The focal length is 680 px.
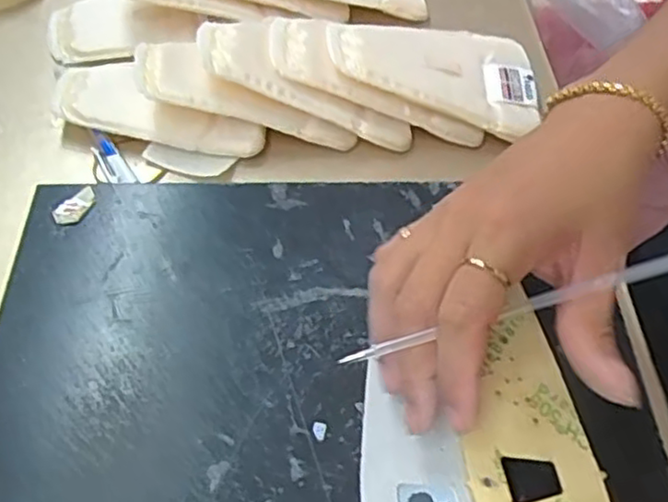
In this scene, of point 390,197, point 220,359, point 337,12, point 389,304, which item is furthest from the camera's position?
point 337,12

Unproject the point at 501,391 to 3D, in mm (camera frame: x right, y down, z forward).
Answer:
(69, 58, 286)

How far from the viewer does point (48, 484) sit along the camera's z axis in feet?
0.914

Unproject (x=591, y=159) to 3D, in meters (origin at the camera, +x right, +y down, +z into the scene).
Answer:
(0.100, -0.036, 0.270)

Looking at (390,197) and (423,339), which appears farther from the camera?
(390,197)

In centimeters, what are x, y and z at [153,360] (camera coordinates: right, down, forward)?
(-8.4, 5.1, 31.1)

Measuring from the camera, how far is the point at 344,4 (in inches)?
18.87

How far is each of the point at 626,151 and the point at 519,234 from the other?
6.6 centimetres

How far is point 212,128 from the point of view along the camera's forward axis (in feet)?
1.346

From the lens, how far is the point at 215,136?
41.0 cm

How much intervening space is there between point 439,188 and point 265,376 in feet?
0.474

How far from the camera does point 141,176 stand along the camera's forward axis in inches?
16.25

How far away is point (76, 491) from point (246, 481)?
0.071 meters

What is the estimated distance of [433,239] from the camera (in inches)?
10.98

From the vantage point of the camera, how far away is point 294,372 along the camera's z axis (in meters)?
0.313

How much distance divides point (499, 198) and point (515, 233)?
0.018 m

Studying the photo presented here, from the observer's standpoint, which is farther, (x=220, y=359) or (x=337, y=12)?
(x=337, y=12)

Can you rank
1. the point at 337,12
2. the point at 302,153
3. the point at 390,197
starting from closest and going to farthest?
the point at 390,197 → the point at 302,153 → the point at 337,12

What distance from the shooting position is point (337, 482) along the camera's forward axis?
286 mm

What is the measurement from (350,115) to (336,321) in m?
0.141

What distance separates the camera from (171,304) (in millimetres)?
331

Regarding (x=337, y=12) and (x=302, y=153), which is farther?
(x=337, y=12)

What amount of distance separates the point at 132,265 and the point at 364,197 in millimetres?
130
